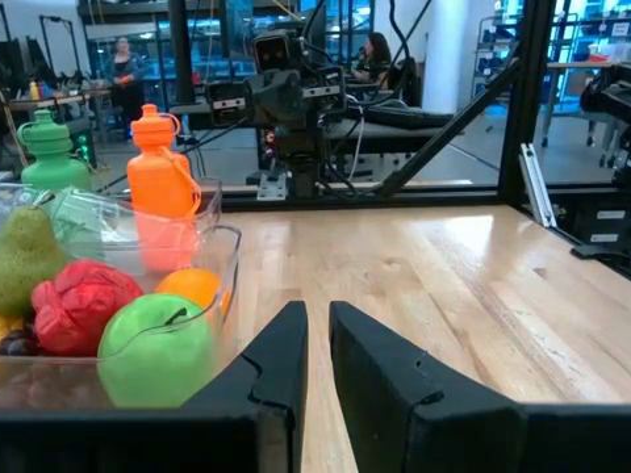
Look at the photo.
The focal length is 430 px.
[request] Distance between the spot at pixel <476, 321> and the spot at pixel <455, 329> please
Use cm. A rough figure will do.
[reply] 3cm
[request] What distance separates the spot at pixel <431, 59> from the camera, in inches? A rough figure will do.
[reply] 204in
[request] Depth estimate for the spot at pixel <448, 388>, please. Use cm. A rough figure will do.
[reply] 6cm
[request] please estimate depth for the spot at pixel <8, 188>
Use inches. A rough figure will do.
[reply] 17in
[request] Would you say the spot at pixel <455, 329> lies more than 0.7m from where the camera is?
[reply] no
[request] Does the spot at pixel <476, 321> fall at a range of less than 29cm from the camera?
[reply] no
